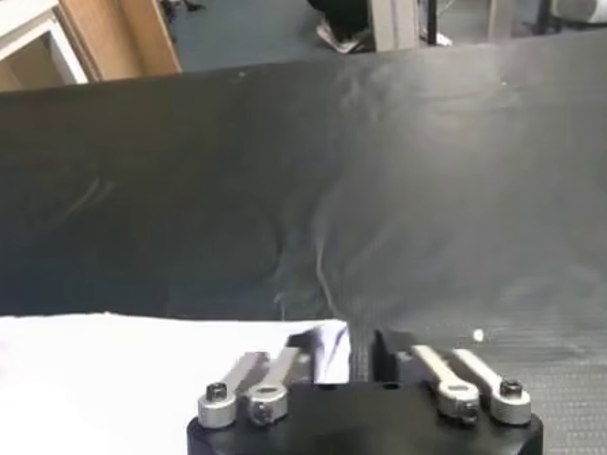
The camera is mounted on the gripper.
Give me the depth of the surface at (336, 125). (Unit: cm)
roughly 40.5 centimetres
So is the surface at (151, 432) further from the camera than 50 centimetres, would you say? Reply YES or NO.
NO
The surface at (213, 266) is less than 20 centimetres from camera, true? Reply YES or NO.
NO
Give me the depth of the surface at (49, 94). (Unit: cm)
roughly 59.0 centimetres
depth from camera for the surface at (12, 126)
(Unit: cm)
roughly 53.7 centimetres
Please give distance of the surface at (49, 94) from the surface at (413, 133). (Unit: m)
roughly 0.478 metres
